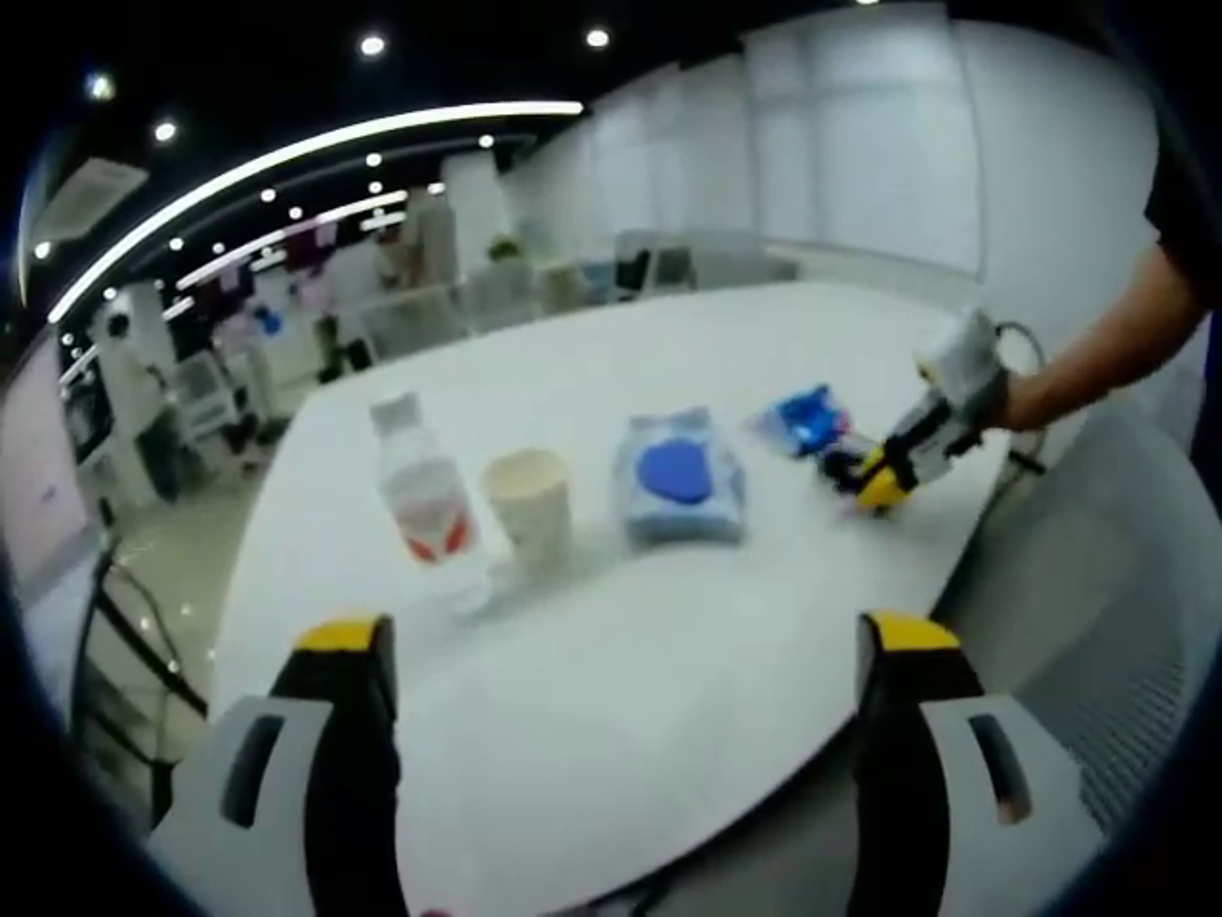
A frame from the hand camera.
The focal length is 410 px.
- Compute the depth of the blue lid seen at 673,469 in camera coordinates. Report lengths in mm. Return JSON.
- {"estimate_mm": 422}
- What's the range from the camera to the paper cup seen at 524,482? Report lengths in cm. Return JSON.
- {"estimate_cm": 30}
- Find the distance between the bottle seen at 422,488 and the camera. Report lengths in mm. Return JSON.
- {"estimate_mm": 231}
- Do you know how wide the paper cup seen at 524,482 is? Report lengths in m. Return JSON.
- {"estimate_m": 0.06}
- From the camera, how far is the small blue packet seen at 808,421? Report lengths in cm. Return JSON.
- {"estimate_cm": 49}
